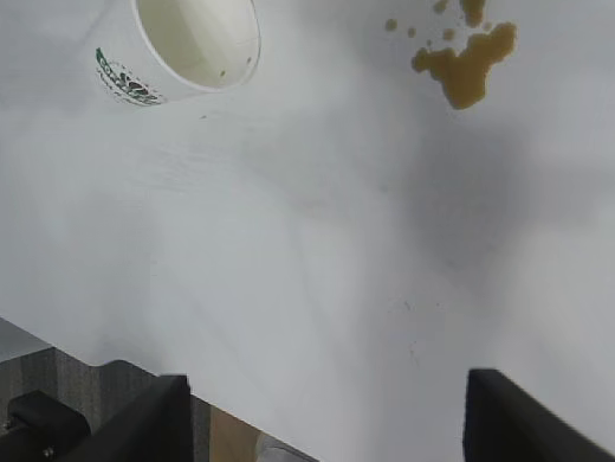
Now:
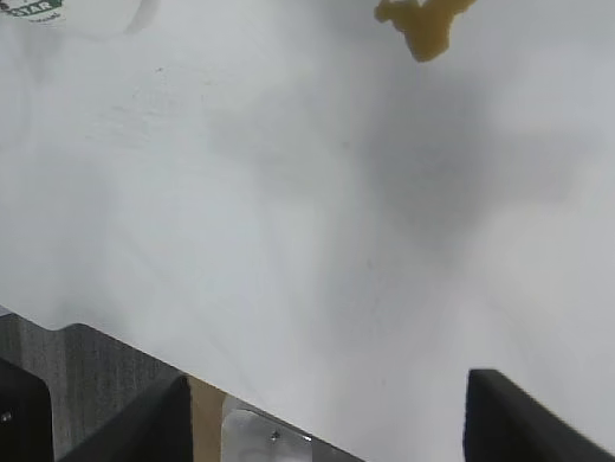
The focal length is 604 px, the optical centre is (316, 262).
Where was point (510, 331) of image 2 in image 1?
[550, 374]
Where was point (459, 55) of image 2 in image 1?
[495, 102]
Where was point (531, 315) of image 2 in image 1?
[572, 359]
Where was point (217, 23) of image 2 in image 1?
[259, 73]
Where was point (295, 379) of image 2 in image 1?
[331, 419]
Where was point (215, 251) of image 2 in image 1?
[254, 290]
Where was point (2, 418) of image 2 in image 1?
[45, 453]
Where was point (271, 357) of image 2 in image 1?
[307, 395]
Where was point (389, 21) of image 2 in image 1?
[426, 71]
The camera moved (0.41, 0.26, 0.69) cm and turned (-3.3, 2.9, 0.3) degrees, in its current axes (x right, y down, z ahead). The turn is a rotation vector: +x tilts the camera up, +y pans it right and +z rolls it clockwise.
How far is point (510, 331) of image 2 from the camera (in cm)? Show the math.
Match in image 1: (550, 374)
Lens distortion: small
With the camera's turn undone = (550, 374) rotated by (3.3, -2.9, -0.3) degrees = (514, 336)
Disparity in y = 336 − 331 = 5 px, too small to triangulate
Depth ≈ 30.2 cm
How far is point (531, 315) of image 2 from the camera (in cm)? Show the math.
Match in image 1: (572, 359)
Lens distortion: small
With the camera's turn undone = (572, 359) rotated by (3.3, -2.9, -0.3) degrees = (535, 321)
Disparity in y = 321 − 315 = 6 px, too small to triangulate
Depth ≈ 29.6 cm
